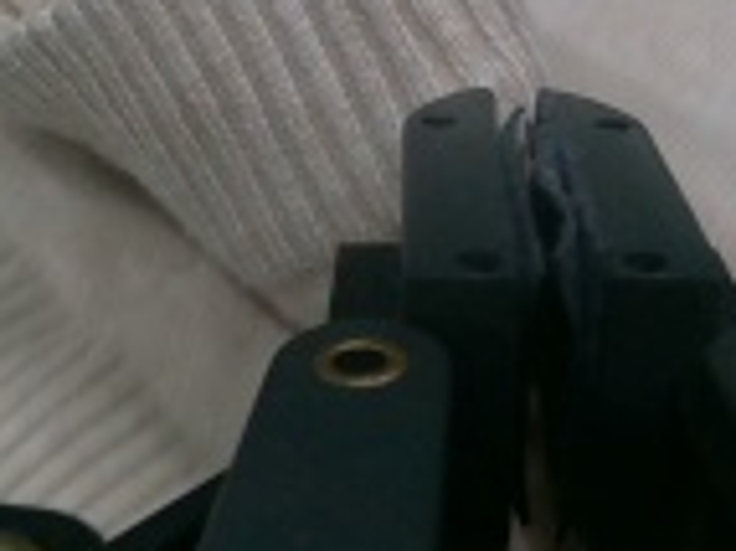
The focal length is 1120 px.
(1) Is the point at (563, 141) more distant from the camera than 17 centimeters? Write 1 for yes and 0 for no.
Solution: 0
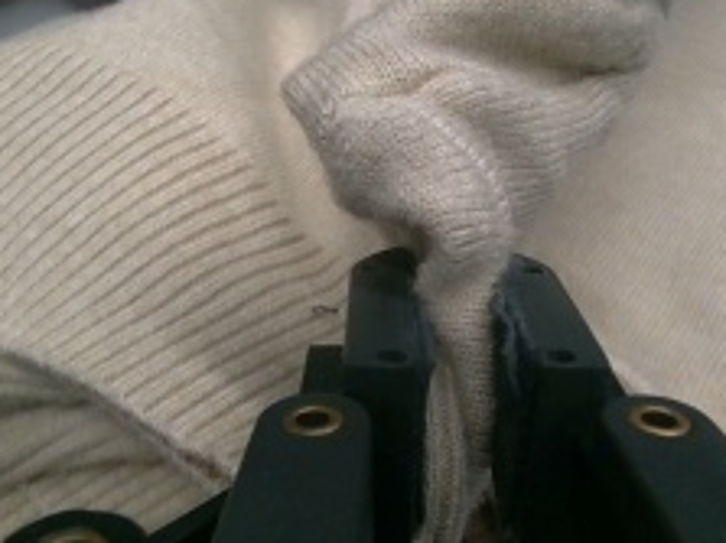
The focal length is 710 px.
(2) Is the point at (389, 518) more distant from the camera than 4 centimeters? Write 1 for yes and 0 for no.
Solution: 1
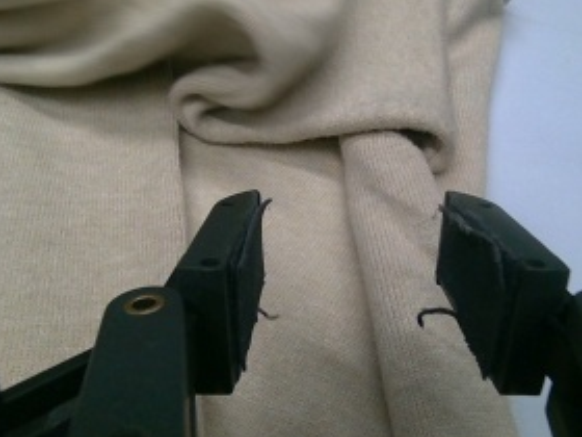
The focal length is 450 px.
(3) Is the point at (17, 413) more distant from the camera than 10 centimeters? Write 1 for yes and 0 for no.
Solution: 0
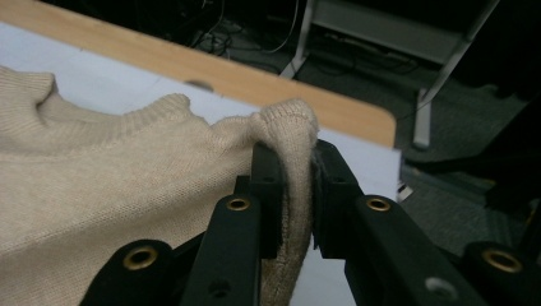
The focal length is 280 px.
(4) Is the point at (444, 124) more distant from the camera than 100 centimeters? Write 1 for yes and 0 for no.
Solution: 1
